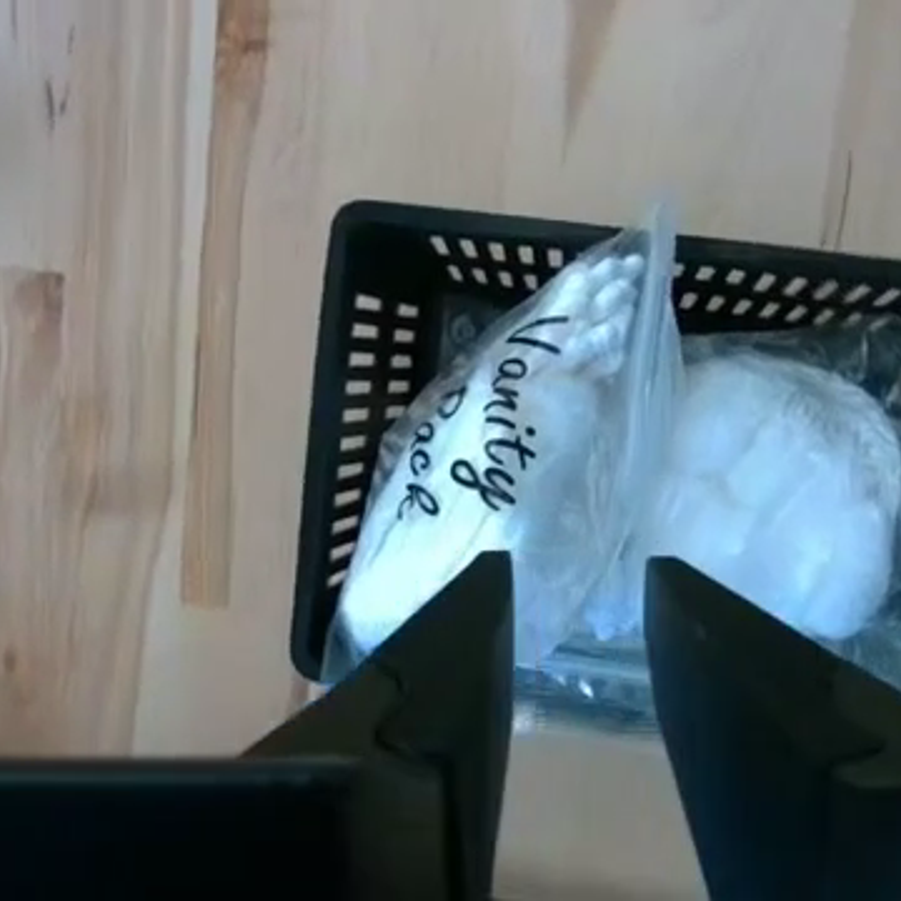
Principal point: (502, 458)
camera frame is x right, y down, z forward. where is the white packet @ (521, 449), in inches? (0.2, -0.1, 6.3)
